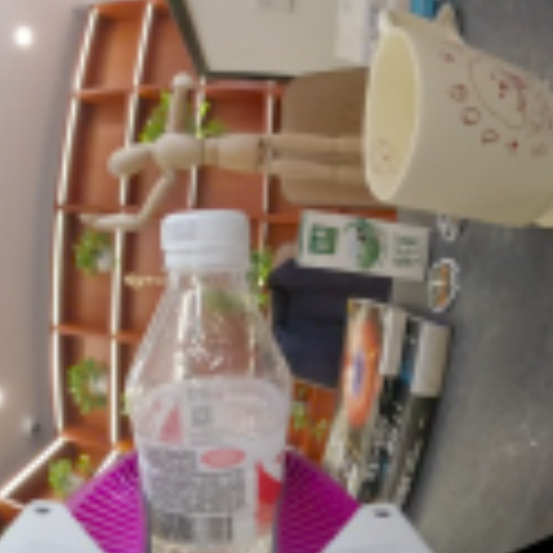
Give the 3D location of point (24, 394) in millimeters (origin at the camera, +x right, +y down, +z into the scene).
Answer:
(-1636, 782, 2098)

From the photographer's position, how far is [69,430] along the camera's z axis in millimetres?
2380

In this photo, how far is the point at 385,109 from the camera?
0.657 feet

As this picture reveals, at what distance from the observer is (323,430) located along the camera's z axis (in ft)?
7.913

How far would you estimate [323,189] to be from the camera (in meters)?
0.934

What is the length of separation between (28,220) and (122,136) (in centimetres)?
82.8

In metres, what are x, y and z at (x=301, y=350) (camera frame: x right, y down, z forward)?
(0.066, 0.186, 0.987)

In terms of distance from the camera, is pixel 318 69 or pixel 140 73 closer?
pixel 318 69

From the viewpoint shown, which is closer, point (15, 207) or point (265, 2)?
point (265, 2)

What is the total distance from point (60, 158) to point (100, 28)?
1060 mm

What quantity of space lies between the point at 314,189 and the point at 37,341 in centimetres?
223.1

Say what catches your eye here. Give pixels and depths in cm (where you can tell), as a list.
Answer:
- clear plastic bottle (211, 421)
- grey tabletop (550, 287)
- white cap (202, 247)
- cream-coloured mug (474, 127): 13.1 cm

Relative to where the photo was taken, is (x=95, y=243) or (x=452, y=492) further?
(x=95, y=243)

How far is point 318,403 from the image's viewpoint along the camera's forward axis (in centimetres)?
242.1

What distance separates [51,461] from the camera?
6.954 feet

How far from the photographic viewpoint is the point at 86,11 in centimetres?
215.0

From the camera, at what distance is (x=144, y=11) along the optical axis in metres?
2.184

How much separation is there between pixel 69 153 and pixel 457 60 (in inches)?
101.13
